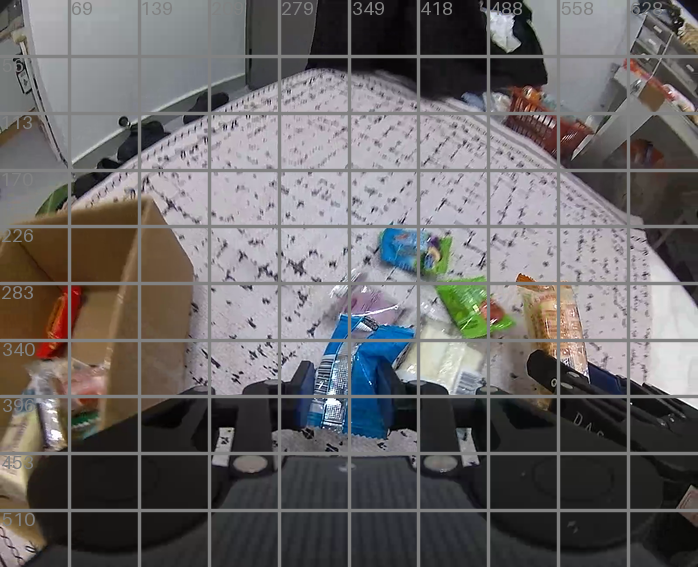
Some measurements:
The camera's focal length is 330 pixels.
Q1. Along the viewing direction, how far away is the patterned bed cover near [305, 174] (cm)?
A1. Estimated at 31.6 cm.

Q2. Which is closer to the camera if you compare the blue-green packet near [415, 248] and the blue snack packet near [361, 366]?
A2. The blue snack packet is in front.

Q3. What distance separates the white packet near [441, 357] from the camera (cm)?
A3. Depth: 20.8 cm.

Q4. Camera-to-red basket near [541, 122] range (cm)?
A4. 41.5 cm.

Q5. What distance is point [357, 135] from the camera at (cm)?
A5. Somewhere near 36.3 cm.

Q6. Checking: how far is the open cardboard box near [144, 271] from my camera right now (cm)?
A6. That's 14.8 cm.

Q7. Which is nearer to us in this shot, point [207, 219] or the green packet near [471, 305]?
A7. Pretty sure it's the green packet near [471, 305].

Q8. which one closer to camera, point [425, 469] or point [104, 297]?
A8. Closer: point [425, 469]

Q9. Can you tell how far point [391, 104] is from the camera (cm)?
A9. The depth is 41.7 cm.

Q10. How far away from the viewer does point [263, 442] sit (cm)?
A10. Roughly 6.8 cm.

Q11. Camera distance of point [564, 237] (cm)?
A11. Estimated at 31.9 cm.

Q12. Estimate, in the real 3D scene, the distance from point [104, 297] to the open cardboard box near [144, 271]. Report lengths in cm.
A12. Somewhere around 12.0 cm.

